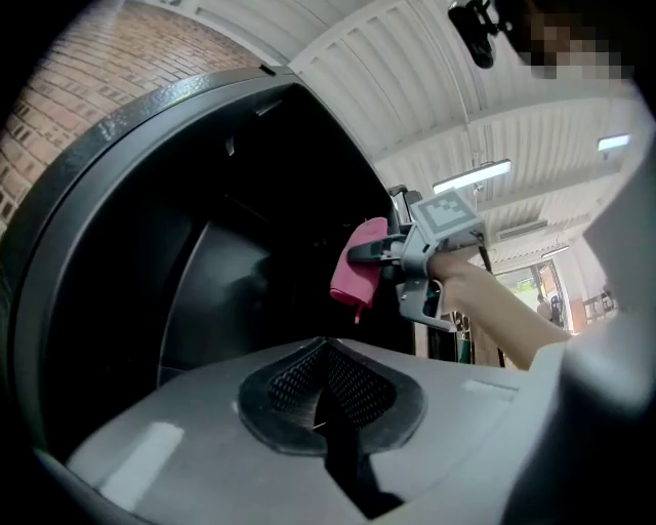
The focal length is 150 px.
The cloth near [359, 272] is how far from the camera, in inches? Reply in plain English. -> Measured from the camera, the cloth near [359, 272] is 9.2 in away.
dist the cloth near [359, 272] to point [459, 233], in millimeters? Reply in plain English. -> Straight-line distance, the cloth near [359, 272] to point [459, 233]: 145 mm.
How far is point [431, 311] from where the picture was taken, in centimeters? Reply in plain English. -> In camera coordinates, point [431, 311] has a depth of 14.4 cm.
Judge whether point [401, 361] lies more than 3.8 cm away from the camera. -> Yes
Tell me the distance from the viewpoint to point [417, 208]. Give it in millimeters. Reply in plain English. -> The camera is separated from point [417, 208] by 167 mm.
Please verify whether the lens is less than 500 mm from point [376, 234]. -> Yes
